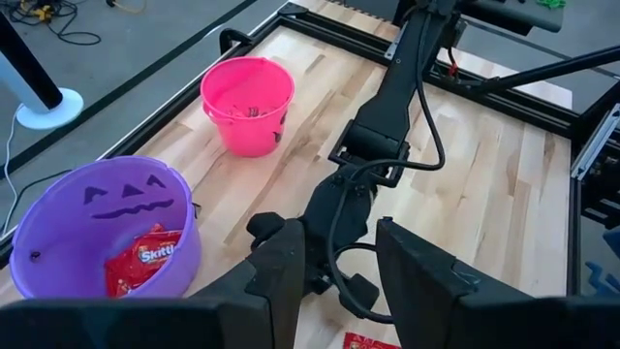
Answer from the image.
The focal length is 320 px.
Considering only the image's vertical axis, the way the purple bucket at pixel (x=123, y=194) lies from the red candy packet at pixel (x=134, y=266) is up.
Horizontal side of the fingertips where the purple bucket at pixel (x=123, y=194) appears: left
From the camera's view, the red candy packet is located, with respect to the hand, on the left.
